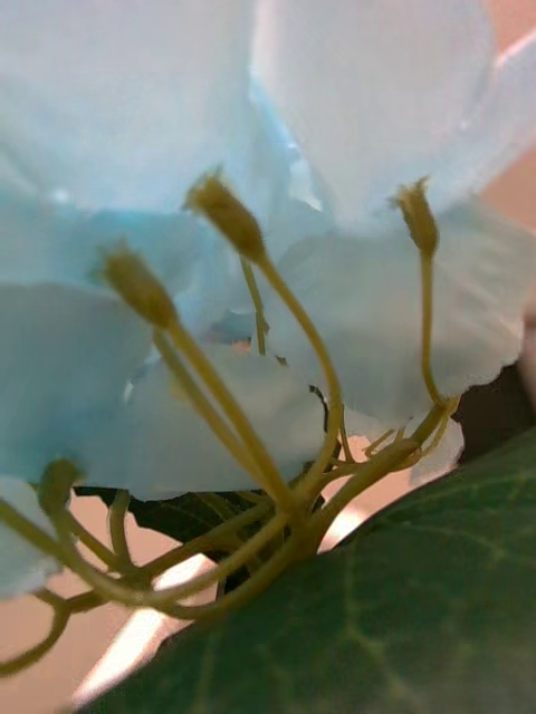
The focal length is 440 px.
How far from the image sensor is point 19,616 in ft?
0.776

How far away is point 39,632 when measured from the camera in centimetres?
24.0
